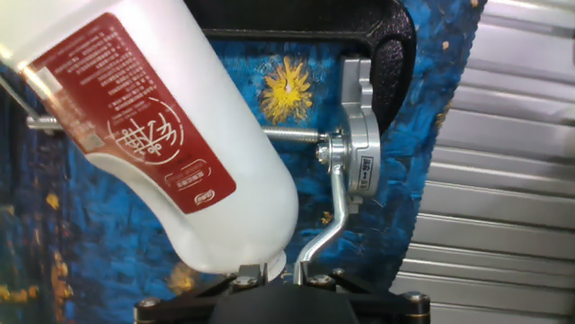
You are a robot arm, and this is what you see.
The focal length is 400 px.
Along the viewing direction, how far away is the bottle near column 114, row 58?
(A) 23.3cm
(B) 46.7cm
A
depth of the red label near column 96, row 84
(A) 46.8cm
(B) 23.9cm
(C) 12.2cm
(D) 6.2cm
B
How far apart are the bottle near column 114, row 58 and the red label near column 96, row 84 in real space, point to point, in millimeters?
20mm
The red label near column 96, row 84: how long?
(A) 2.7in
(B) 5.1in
B
